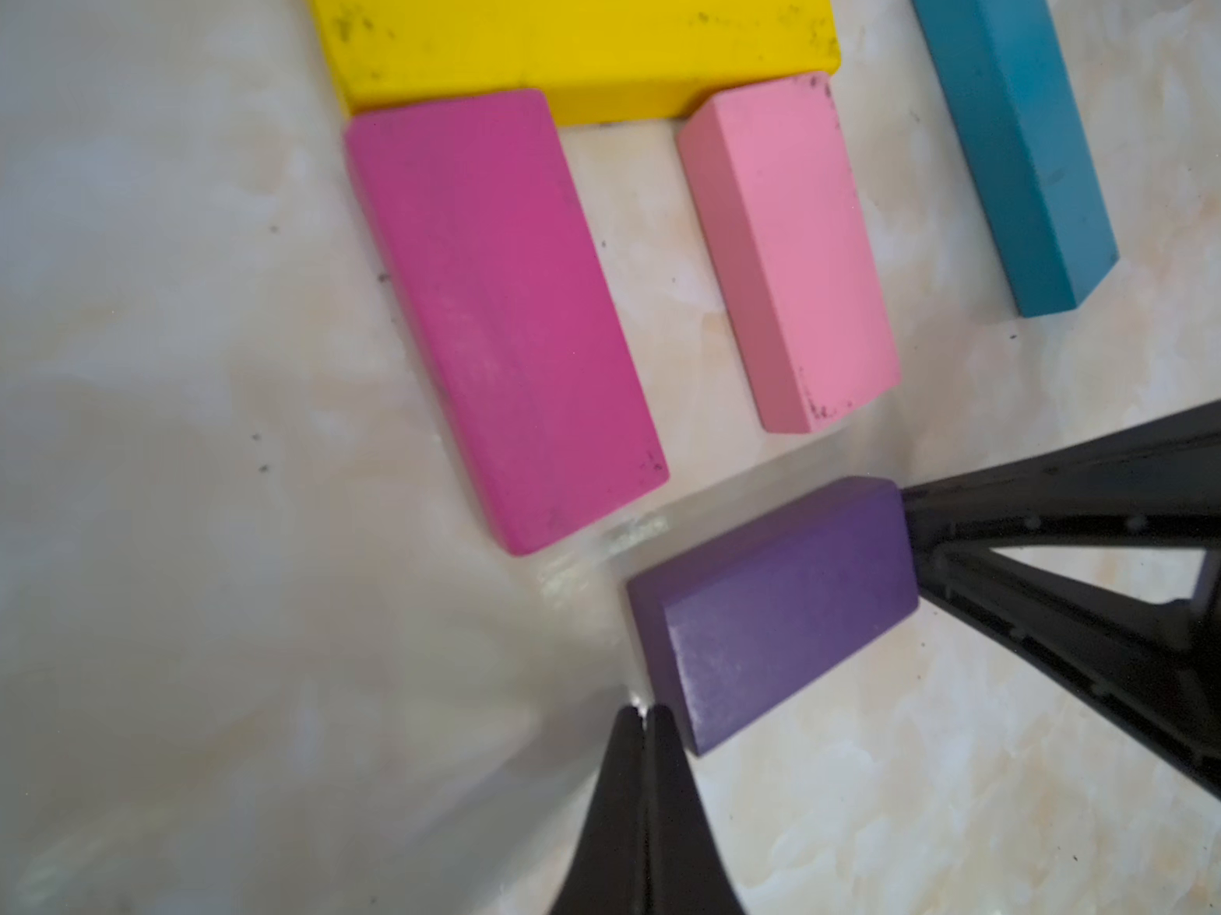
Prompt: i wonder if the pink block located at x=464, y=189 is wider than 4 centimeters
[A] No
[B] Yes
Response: A

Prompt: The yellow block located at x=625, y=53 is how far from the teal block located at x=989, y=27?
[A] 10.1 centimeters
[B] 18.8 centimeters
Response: A

